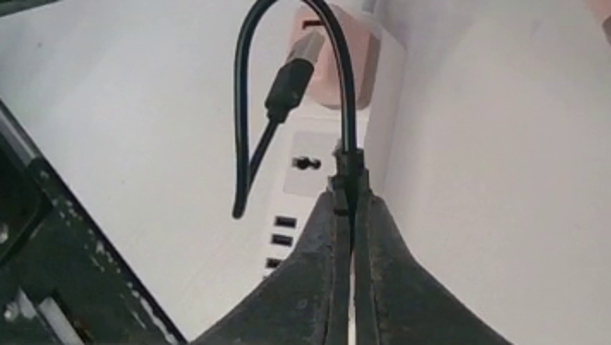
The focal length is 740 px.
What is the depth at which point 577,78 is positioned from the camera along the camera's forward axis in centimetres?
35.9

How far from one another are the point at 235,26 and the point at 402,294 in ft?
1.299

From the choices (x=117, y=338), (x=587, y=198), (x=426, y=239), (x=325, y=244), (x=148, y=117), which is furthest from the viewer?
(x=148, y=117)

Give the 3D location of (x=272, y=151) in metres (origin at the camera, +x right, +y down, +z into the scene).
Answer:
(-0.018, -0.013, 0.434)

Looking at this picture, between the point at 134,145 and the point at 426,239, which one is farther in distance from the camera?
the point at 134,145

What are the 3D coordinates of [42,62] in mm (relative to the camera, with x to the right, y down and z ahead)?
(-190, -81, 549)

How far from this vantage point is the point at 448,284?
0.368m

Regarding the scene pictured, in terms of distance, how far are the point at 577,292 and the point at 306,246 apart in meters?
0.261

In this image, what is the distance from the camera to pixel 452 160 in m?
0.381

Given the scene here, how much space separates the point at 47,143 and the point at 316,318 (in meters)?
0.475

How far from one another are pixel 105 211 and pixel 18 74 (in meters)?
0.148

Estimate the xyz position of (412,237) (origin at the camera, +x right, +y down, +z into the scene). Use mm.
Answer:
(56, 33, 382)

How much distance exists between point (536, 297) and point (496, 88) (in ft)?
0.354

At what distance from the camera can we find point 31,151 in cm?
52.9

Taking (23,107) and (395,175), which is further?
(23,107)

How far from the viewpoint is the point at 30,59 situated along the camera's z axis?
1.820 feet

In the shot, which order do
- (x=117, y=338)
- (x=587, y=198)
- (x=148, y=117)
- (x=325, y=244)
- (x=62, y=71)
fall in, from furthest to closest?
(x=62, y=71) > (x=148, y=117) > (x=117, y=338) > (x=587, y=198) > (x=325, y=244)

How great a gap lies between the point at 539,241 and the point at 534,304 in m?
0.030

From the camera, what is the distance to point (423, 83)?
0.399 m

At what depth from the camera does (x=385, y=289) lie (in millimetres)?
96

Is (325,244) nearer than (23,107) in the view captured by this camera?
Yes

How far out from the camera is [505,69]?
378 mm

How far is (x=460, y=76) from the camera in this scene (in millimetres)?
389
